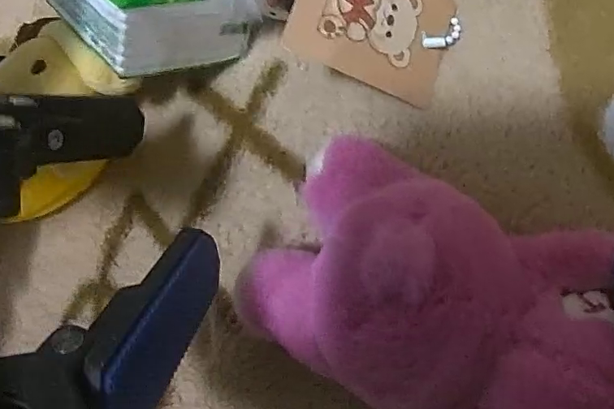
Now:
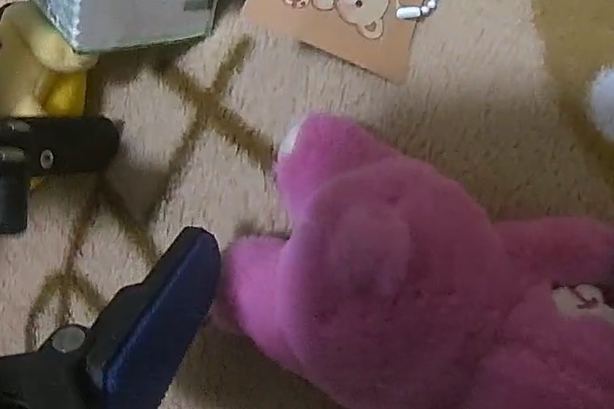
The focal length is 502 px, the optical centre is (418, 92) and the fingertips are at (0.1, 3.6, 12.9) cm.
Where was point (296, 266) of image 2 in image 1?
[327, 278]
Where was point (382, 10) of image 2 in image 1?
[409, 40]
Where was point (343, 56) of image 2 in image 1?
[371, 83]
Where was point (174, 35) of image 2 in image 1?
[210, 58]
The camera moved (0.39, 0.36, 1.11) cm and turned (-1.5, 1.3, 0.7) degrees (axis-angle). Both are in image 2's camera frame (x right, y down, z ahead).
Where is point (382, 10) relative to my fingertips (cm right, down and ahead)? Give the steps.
Same point in image 1: (409, 40)
Lens distortion: small
With the camera's turn undone = (409, 40) rotated by (1.5, -1.3, -0.7) degrees = (397, 27)
Parallax in y = 27 - 10 = 17 px
Pixels from centre = 27 - 92 = -65 px
Depth = (focal length * move down - pixels from centre * move ahead) / parallax = (502 * 0.36 - (-65) * 1.11) / 17 = (180.72 - (-72.15)) / 17 = 252.87 / 17 = 14.9 cm
Right of the camera = (x - centre x) * depth / focal length = (382 - 418) * 14.9 / 502 = -1.1 cm
Down from the camera = (y - centre y) * depth / focal length = (10 - 92) * 14.9 / 502 = -2.4 cm
From the fingertips = (right, down, depth) - fingertips = (-1.1, -2.4, 14.9) - (0.1, 3.6, 12.9) = (-1.2, -6.0, 2.0) cm
Between the fingers? no
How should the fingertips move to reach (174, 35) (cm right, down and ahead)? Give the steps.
Same point in image 1: (210, 58)
Lens distortion: too large to triangulate
Depth: about 15.0 cm
Right of the camera: about -8.0 cm
Down from the camera: about -1.9 cm
From the fingertips = (right, down, depth) - fingertips = (-8.0, -1.9, 15.0) - (0.1, 3.6, 12.9) = (-8.1, -5.5, 2.1) cm
Between the fingers? no
